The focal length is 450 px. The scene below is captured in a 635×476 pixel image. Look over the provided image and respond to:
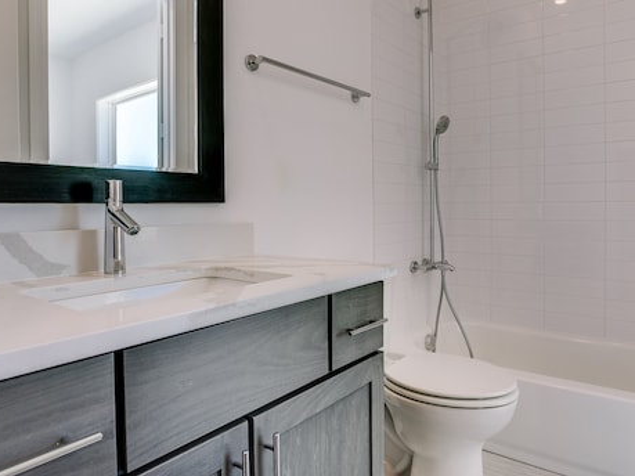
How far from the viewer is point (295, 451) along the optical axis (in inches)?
33.4

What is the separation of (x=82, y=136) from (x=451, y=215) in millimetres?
1952

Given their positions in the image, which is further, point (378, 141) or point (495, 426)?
point (378, 141)

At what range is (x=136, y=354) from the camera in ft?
1.97

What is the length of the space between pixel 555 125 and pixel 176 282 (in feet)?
6.45

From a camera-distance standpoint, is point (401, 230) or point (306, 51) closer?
point (306, 51)

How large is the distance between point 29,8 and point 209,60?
422 mm

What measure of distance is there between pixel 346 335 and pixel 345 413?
0.53 feet

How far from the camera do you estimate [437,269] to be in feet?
7.54

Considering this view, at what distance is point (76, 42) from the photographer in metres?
1.03

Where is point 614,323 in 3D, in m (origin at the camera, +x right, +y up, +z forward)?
(1.40, -0.40, 2.03)

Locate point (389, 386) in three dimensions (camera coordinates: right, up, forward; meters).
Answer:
(0.24, -0.49, 1.51)

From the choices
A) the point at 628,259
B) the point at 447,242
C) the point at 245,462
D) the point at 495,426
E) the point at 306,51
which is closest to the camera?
the point at 245,462

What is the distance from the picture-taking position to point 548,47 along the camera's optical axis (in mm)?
2140

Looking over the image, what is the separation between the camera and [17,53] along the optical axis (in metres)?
0.95

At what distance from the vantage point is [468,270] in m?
2.48

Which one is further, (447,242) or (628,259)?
(447,242)

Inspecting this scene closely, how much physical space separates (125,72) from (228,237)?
0.49 m

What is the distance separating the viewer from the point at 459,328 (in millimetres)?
2283

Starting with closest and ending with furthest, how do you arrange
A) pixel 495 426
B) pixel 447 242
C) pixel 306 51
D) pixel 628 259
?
pixel 495 426
pixel 306 51
pixel 628 259
pixel 447 242

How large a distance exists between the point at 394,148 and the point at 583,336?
1.29m

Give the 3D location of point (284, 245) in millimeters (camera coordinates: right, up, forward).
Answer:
(-107, -24, 1545)

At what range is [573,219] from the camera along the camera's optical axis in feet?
6.95
